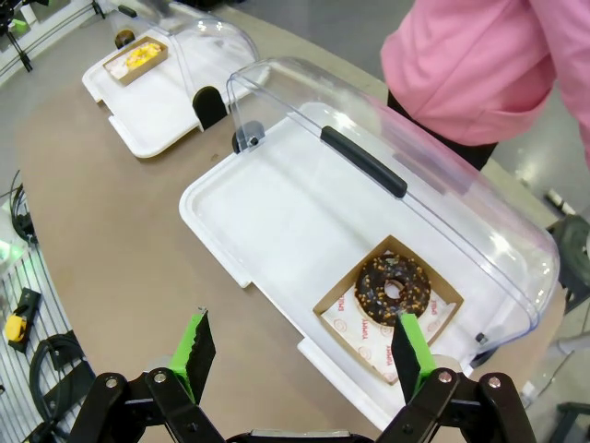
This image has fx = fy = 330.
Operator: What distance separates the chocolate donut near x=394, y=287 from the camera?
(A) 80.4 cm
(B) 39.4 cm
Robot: (B)
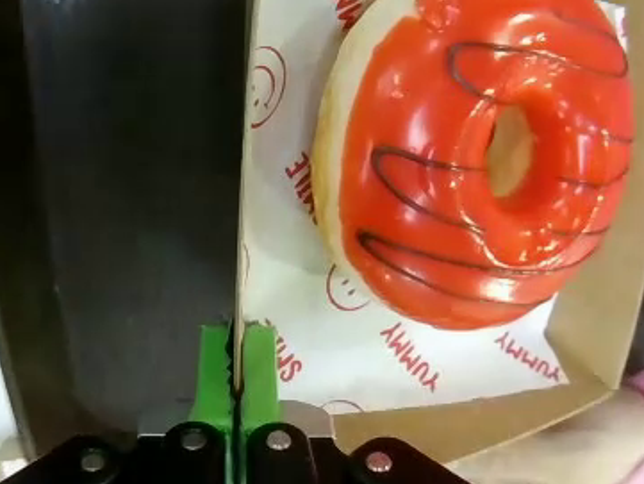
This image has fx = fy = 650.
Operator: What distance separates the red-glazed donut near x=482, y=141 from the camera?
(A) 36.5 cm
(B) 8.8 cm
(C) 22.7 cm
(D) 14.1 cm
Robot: (D)
